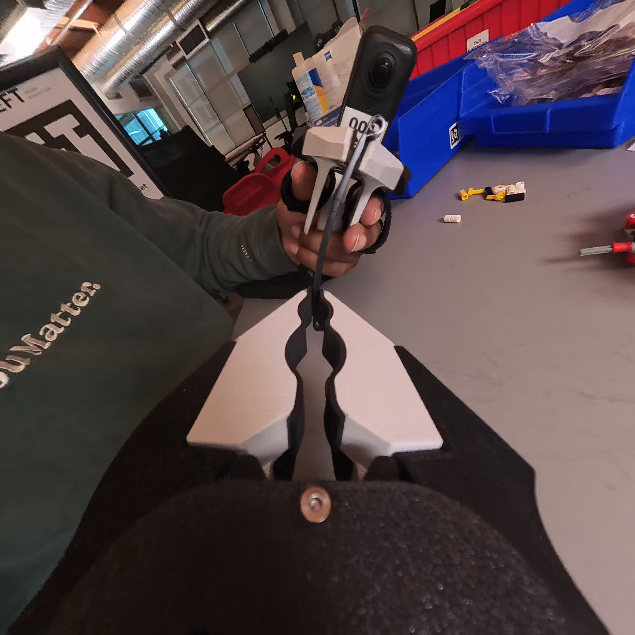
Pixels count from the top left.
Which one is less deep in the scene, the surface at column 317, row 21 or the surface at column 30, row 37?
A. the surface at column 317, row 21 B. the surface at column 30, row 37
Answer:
B
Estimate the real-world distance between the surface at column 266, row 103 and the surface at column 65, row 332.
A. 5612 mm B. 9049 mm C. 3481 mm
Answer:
A
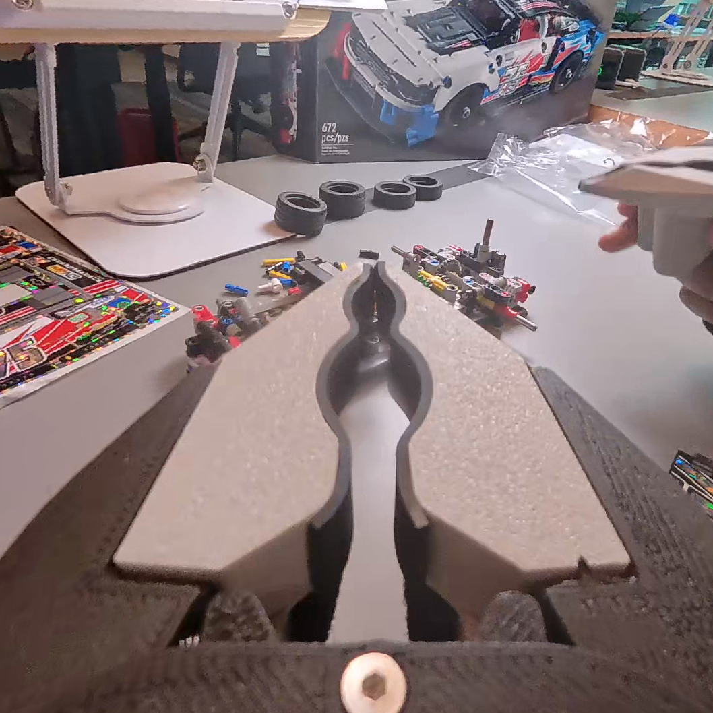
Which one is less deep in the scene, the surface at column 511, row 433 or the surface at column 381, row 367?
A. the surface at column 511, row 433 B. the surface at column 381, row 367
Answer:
A
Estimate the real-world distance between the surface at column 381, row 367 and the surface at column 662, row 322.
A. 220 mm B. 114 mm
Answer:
A
